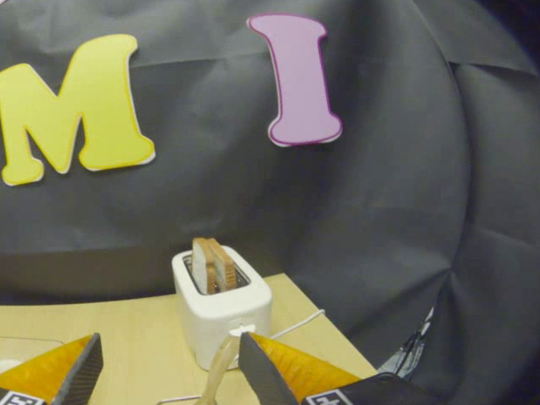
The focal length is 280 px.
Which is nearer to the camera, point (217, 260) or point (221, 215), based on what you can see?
point (217, 260)

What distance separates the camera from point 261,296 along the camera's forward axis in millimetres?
357

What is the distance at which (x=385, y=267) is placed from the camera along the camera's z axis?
0.585m

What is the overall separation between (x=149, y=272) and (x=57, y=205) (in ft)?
0.853

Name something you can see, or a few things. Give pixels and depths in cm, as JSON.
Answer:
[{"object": "toaster", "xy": [221, 306], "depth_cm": 33.5}]

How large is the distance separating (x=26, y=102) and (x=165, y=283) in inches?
21.63

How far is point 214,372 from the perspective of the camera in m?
0.229

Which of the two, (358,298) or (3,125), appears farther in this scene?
(358,298)

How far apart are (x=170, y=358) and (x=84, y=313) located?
0.268 metres

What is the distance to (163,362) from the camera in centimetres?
37.2

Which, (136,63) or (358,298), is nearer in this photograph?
(136,63)

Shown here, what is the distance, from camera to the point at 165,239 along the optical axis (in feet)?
1.690

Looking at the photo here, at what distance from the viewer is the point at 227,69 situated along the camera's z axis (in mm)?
460

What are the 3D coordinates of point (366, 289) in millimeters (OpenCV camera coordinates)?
(239, 209, 597)

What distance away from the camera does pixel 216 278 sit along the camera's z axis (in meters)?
0.408

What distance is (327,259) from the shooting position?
63.6cm

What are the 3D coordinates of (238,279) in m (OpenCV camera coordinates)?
(-0.046, 0.137, 0.426)

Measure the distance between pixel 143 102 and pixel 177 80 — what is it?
0.077 meters
